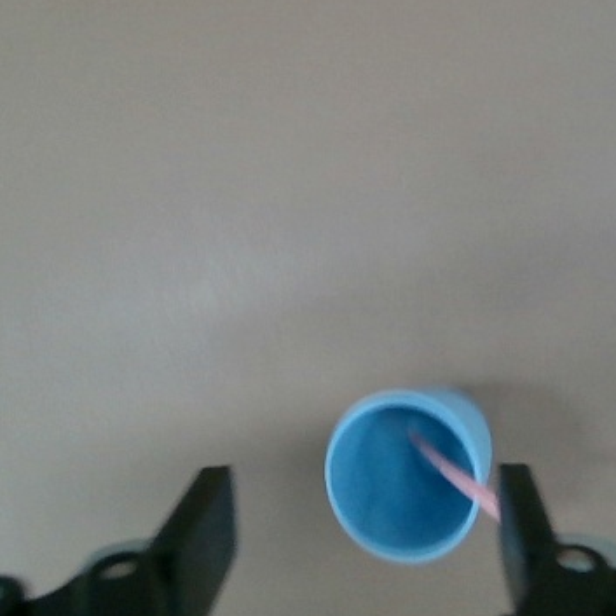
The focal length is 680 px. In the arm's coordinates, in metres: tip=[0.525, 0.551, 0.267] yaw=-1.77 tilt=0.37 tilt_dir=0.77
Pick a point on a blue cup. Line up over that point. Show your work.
Blue cup: at (395, 505)
Going straight down, the gripper lands at: (517, 379)
Gap right in the picture ≈ -0.061 m
Gap up in the picture ≈ -0.063 m
Picture right, in the arm's axes = (cos(yaw), sin(yaw)) = (cos(-1.77), sin(-1.77)) = (-0.198, -0.980)
Picture up, in the arm's axes = (-sin(yaw), cos(yaw)) = (0.980, -0.198)
Move = gap right × picture right + gap up × picture up = -0.061 × (-0.198, -0.980) + (-0.063) × (0.980, -0.198) = (-0.050, 0.072) m
New position = tip + move = (0.525, 0.551) + (-0.050, 0.072) = (0.475, 0.623) m
Distance to move = √((-0.050)² + 0.072²) = 0.088 m
Lined up before the move (within 0.02 m)? 0.088 ≥ 0.02, so no
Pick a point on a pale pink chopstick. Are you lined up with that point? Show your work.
Pale pink chopstick: at (472, 489)
Going straight down, the gripper lands at: (517, 379)
Gap right in the picture ≈ -0.009 m
Gap up in the picture ≈ -0.042 m
Picture right, in the arm's axes = (cos(yaw), sin(yaw)) = (cos(-1.77), sin(-1.77)) = (-0.198, -0.980)
Picture up, in the arm's axes = (-sin(yaw), cos(yaw)) = (0.980, -0.198)
Move = gap right × picture right + gap up × picture up = -0.009 × (-0.198, -0.980) + (-0.042) × (0.980, -0.198) = (-0.039, 0.017) m
New position = tip + move = (0.525, 0.551) + (-0.039, 0.017) = (0.486, 0.568) m
Distance to move = √((-0.039)² + 0.017²) = 0.043 m
Lined up (within 0.02 m)? 0.043 ≥ 0.02, so no
